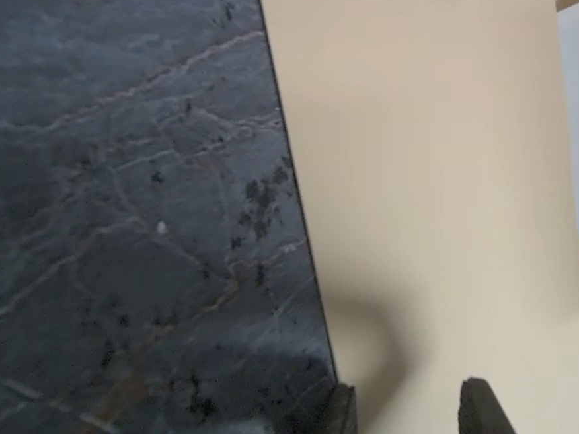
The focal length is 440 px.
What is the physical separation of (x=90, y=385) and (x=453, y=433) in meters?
0.082

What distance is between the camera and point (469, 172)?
11.4 centimetres

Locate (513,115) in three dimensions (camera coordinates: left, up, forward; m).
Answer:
(-0.067, 0.028, 0.119)

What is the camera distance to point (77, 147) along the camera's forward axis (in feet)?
0.277

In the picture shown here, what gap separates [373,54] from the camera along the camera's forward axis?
103mm

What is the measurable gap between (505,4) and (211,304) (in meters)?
0.111

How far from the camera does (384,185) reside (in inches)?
4.11

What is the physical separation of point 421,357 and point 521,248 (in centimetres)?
4.4

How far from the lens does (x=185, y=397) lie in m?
0.092

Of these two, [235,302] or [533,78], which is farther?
[533,78]

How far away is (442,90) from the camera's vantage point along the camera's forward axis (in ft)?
0.361

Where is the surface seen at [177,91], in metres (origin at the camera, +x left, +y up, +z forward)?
(0.020, 0.022, 0.089)

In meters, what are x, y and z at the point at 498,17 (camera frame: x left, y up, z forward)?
(-0.062, 0.056, 0.117)

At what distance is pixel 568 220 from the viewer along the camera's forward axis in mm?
130

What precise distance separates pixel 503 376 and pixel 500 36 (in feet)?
0.305

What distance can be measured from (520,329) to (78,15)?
126 mm

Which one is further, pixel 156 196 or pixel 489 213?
pixel 489 213

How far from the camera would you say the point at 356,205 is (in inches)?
4.01

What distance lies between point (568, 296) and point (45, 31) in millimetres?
147

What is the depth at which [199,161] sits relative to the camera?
0.091 metres

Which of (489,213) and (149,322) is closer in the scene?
(149,322)
